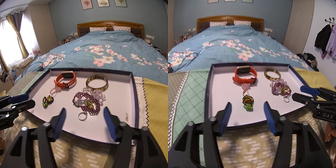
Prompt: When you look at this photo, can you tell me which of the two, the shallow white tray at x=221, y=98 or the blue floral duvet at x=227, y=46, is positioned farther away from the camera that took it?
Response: blue floral duvet

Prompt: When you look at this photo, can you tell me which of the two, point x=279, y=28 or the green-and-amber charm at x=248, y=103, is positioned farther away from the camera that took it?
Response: point x=279, y=28

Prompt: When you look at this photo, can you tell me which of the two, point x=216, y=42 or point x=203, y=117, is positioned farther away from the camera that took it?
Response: point x=216, y=42

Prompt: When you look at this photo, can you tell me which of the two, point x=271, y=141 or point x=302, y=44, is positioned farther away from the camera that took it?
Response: point x=302, y=44

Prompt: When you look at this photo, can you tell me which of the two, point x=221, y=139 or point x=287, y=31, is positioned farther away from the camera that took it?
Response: point x=287, y=31

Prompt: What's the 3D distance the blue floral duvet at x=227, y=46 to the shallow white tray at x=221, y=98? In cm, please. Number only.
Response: 47.0

